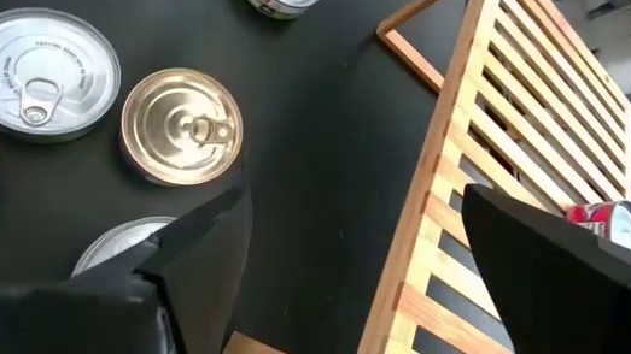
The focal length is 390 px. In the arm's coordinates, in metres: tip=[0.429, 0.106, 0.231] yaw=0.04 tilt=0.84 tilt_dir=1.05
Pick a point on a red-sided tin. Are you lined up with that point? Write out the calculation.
Red-sided tin: at (614, 219)
Going straight down, the gripper lands at: (173, 244)
Gap right in the image: about 0.255 m
Gap up in the image: about 0.016 m
Image right, in the arm's axes = (cos(yaw), sin(yaw)) = (cos(0.04), sin(0.04)) = (0.999, 0.040)
Image up, in the arm's axes = (-sin(yaw), cos(yaw)) = (-0.040, 0.999)
Move = gap right * image right + gap up * image up = 0.255 * (0.999, 0.040) + 0.016 * (-0.040, 0.999) = (0.254, 0.026) m
Target = tip + move = (0.429, 0.106) + (0.254, 0.026) = (0.683, 0.132) m
Length of the move = sqrt(0.254^2 + 0.026^2) = 0.255 m
Lined up (within 0.02 m)? 0.255 >= 0.02, so no
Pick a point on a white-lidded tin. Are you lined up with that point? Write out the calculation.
White-lidded tin: at (38, 59)
Going straight down, the gripper lands at: (173, 244)
Gap right in the image: about -0.107 m
Gap up in the image: about 0.109 m
Image right, in the arm's axes = (cos(yaw), sin(yaw)) = (cos(0.04), sin(0.04)) = (0.999, 0.040)
Image up, in the arm's axes = (-sin(yaw), cos(yaw)) = (-0.040, 0.999)
Move = gap right * image right + gap up * image up = -0.107 * (0.999, 0.040) + 0.109 * (-0.040, 0.999) = (-0.111, 0.105) m
Target = tip + move = (0.429, 0.106) + (-0.111, 0.105) = (0.318, 0.211) m
Length of the move = sqrt((-0.111)^2 + 0.105^2) = 0.153 m
Lined up (within 0.02 m)? 0.153 >= 0.02, so no
